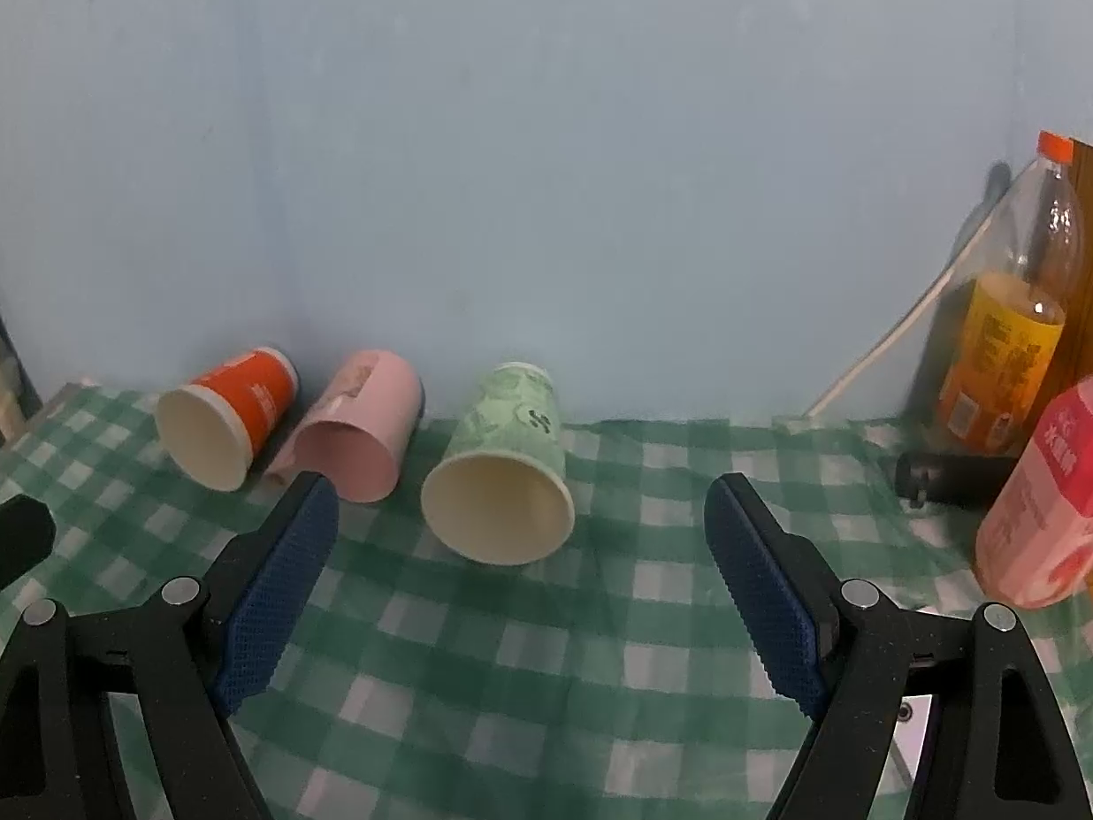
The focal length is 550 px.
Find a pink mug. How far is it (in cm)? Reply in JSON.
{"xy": [360, 389], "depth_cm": 36.2}
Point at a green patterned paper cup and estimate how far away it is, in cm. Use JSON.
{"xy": [498, 501], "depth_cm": 32.1}
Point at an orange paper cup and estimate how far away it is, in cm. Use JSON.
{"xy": [217, 421], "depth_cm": 34.4}
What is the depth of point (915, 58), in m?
0.266
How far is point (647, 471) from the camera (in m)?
0.385
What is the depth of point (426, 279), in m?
0.394
